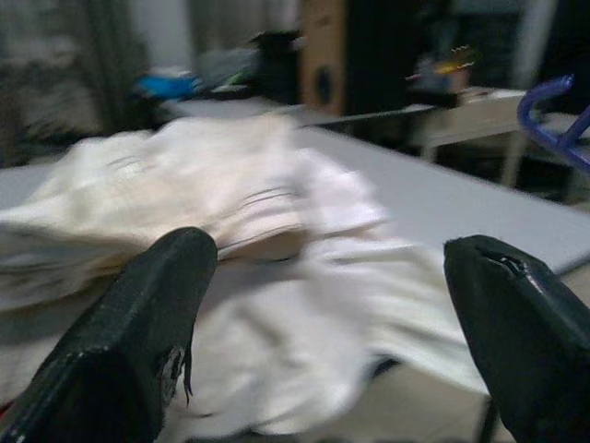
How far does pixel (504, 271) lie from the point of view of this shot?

2.9 inches

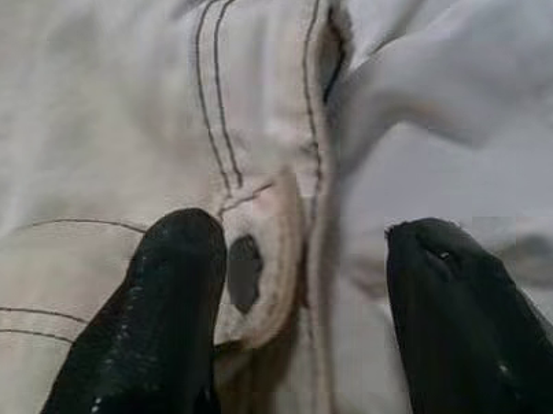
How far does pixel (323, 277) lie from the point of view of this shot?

4.4 inches

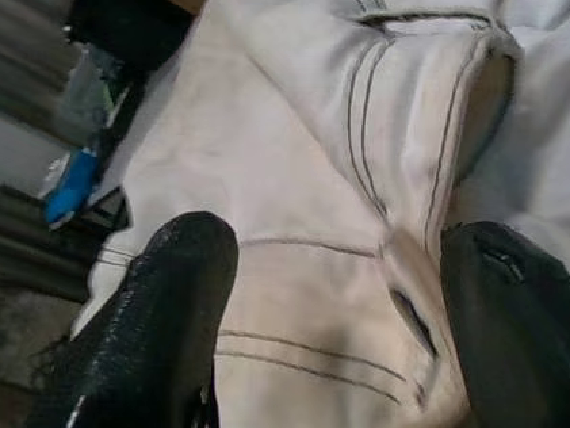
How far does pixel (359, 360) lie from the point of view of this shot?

4.7 inches

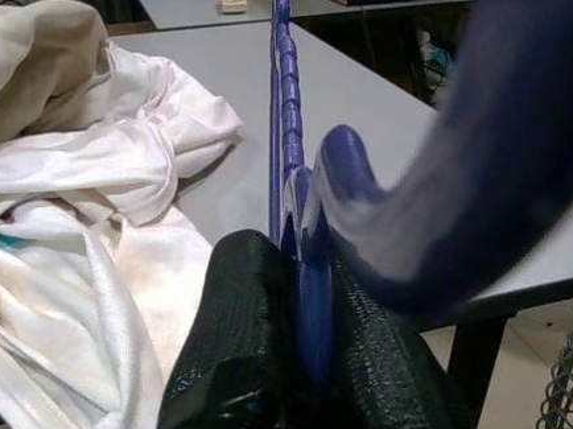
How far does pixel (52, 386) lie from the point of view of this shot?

8.5 inches

